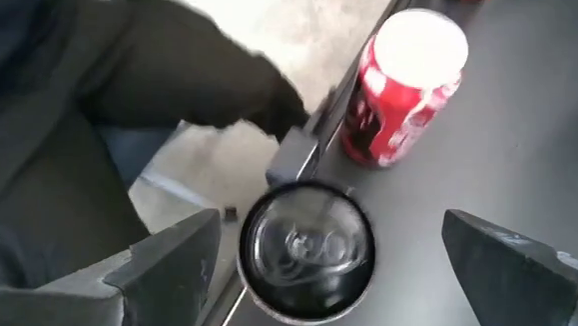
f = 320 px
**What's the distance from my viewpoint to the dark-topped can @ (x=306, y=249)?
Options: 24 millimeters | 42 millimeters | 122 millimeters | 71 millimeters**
122 millimeters

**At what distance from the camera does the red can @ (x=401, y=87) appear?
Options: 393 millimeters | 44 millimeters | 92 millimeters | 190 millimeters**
190 millimeters

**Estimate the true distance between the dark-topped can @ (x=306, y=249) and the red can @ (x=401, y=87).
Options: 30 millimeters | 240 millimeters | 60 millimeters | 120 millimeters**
120 millimeters

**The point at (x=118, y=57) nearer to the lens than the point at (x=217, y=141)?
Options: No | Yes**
Yes

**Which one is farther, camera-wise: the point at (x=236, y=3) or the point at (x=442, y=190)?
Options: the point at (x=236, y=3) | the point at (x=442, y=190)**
the point at (x=236, y=3)

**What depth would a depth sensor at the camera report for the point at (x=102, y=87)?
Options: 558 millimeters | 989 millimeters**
558 millimeters

